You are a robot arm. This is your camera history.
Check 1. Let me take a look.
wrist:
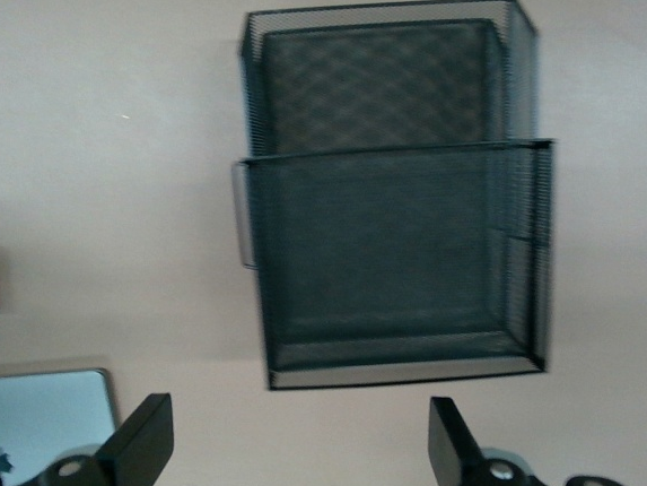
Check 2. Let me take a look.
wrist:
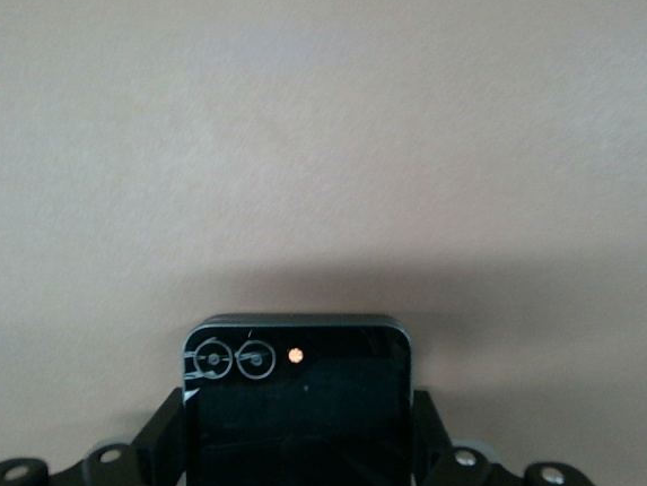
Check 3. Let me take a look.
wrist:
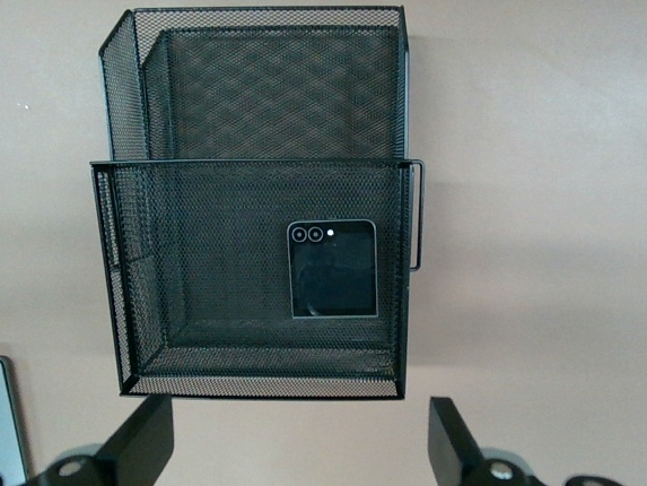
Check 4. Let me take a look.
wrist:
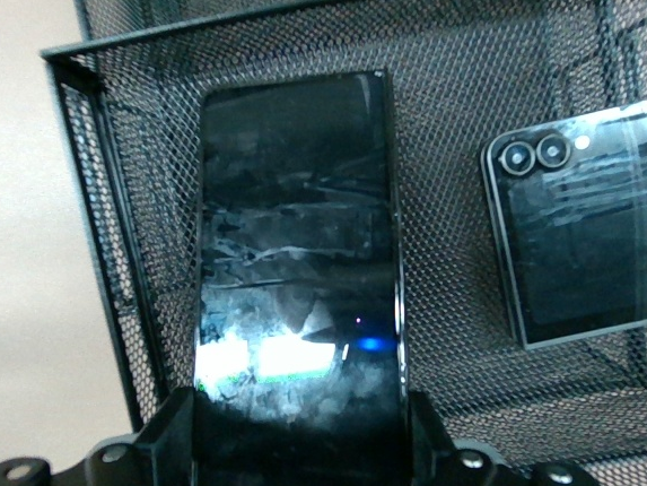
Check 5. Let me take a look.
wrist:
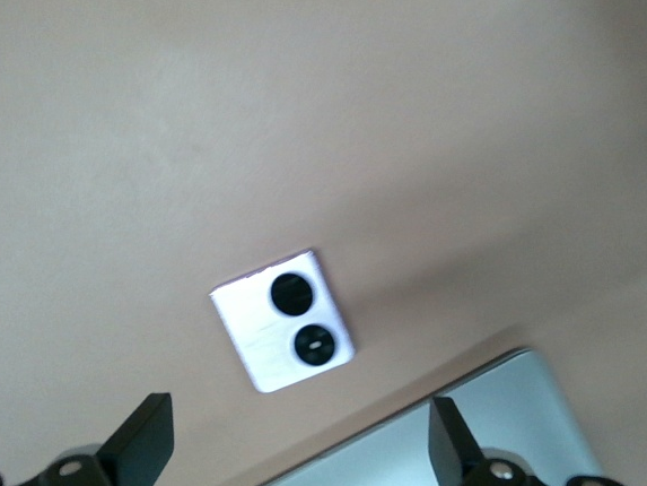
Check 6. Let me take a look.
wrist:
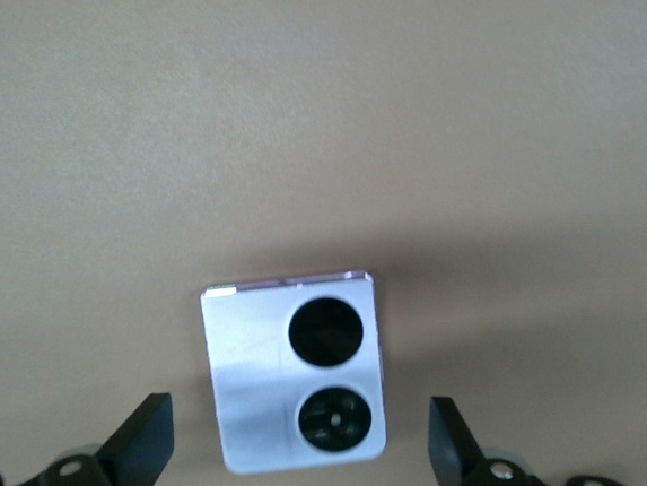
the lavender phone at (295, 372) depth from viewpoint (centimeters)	18.7
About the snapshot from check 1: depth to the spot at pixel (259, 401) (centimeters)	54.6
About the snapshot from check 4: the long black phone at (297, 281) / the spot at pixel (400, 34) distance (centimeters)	10.3
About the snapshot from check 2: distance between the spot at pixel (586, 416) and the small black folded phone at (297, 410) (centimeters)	10.5
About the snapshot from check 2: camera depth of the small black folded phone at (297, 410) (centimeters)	13.8
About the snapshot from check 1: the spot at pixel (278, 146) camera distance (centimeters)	48.9
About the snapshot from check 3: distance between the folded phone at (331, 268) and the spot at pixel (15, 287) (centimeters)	41.5
